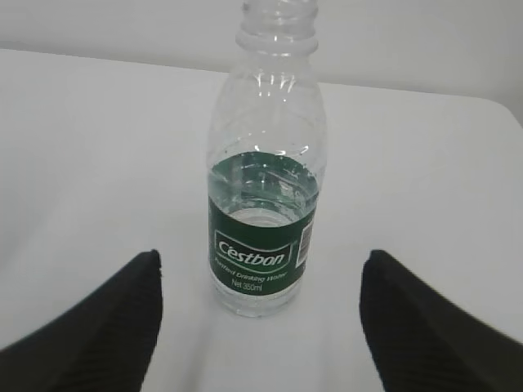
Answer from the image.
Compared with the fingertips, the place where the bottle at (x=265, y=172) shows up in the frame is higher.
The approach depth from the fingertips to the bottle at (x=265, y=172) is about 7 cm.
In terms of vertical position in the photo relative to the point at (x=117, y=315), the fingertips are further up.
